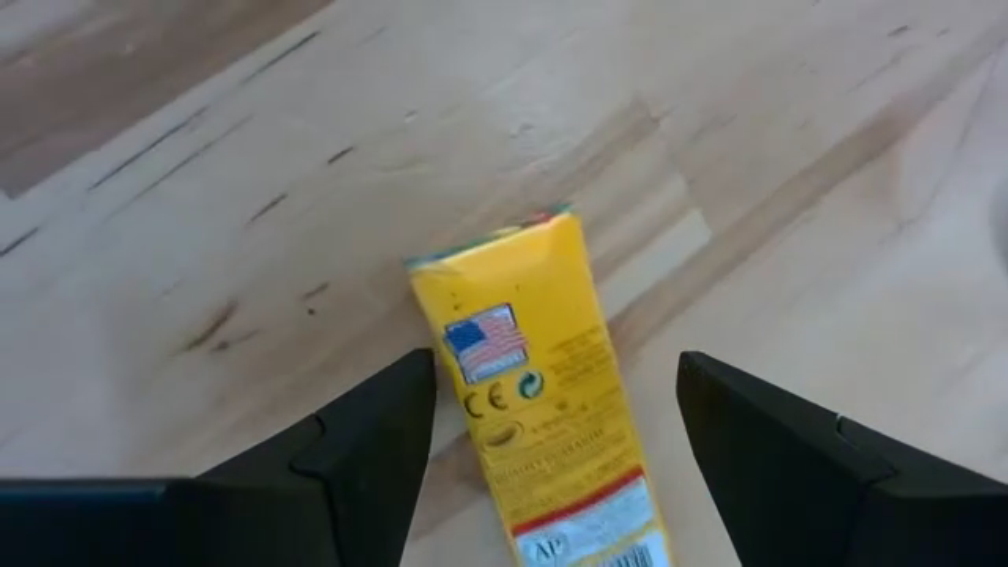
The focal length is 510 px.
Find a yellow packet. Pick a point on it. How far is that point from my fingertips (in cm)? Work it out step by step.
Where the fingertips would meet: pixel (554, 377), depth ≈ 11.0 cm
Yellow packet: pixel (542, 418), depth ≈ 10.6 cm
Forward = object depth − fingertip depth = 10.6 − 11.0 = -0.4 cm
Right of the fingertips ≈ -0.3 cm
Down from the fingertips ≈ 0.8 cm
Distance = √(forward² + right² + down²) = √((-0.4)² + (-0.3)² + 0.8²) = 0.9 cm
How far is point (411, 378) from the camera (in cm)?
9.0
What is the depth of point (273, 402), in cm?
10.5
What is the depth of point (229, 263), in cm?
9.8
